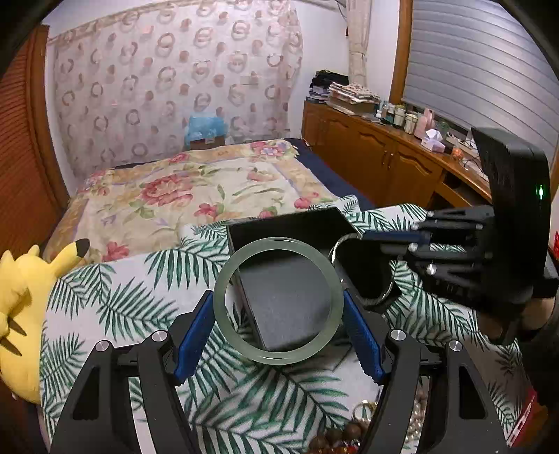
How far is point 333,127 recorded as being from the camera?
162.6 cm

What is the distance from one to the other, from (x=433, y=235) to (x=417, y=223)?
0.065ft

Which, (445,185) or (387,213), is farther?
(445,185)

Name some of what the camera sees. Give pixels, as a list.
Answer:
- pale green jade bangle (278, 301)

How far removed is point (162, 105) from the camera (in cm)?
136.0

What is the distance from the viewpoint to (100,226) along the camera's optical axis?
651 mm

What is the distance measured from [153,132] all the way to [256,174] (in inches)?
49.15

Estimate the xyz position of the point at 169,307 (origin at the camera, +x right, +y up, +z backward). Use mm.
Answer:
(-116, -73, -196)

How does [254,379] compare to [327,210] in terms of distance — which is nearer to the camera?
[254,379]

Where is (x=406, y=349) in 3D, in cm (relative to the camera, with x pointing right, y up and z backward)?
(4.6, -4.0, -6.0)

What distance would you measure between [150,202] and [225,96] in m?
1.33

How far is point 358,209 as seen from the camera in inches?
29.72

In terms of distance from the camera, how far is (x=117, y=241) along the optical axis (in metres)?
0.61

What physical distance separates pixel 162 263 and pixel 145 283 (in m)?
0.03

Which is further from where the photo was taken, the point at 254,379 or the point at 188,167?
the point at 188,167

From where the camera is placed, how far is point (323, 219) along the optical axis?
0.803 feet

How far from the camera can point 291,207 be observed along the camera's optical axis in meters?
0.82

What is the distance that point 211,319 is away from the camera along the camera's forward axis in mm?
104
